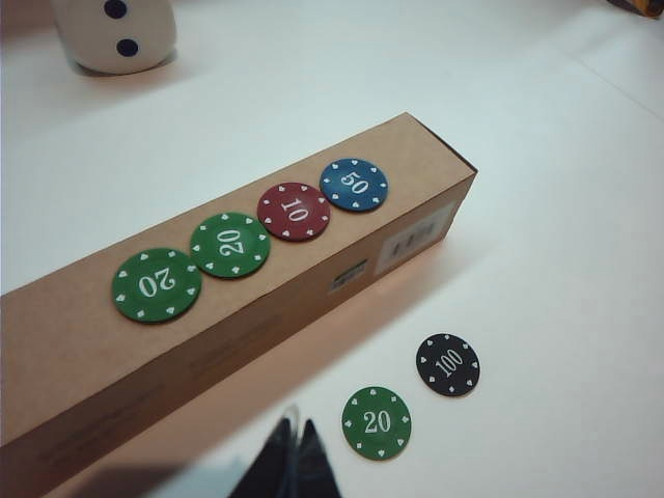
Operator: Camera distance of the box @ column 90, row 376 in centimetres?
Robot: 19.3 cm from the camera.
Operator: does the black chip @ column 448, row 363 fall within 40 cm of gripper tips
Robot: Yes
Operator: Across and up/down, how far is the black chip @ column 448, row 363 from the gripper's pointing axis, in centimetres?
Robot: You'd move 7.3 cm to the right and 12.0 cm down.
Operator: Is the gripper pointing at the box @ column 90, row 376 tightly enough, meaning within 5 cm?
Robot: No
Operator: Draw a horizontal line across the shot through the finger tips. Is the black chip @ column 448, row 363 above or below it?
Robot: In the shot, the black chip @ column 448, row 363 is above the finger tips.
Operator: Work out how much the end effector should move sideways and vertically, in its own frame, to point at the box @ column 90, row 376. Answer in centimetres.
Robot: In the gripper's frame, pointing the fingers straight at the box @ column 90, row 376 calls for a shift of 9.4 cm to the left and 5.9 cm down.
